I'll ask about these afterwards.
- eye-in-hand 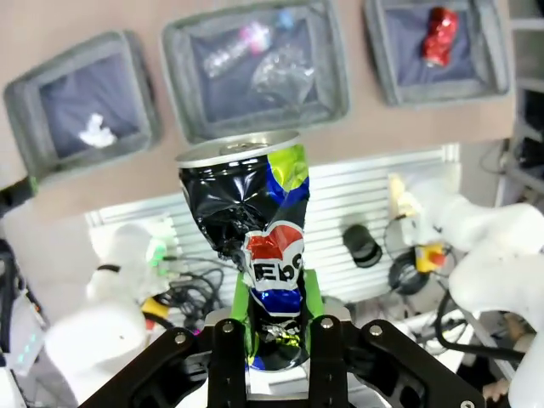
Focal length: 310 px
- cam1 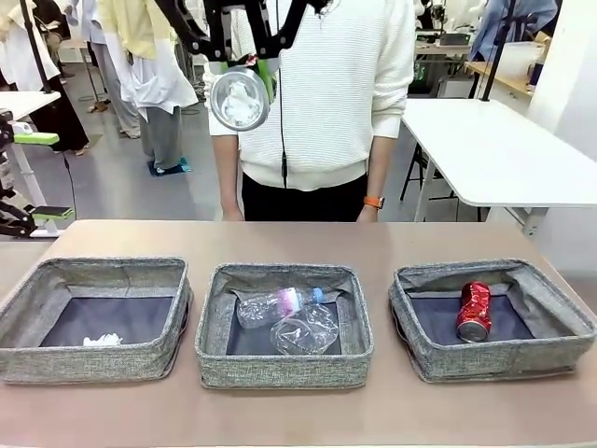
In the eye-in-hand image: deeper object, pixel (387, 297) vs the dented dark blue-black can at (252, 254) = Pixel (387, 297)
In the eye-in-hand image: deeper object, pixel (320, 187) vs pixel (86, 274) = Pixel (86, 274)
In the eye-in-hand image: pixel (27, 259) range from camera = 167.9 centimeters
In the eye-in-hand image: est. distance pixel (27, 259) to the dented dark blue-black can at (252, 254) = 231.9 centimeters
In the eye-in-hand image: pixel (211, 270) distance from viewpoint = 85.0 centimeters
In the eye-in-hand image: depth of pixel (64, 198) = 58.4 centimeters
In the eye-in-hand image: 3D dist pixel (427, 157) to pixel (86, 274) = 196.9 centimeters
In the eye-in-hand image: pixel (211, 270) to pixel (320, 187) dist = 37.4 centimeters
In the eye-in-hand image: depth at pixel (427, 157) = 77.0 centimeters
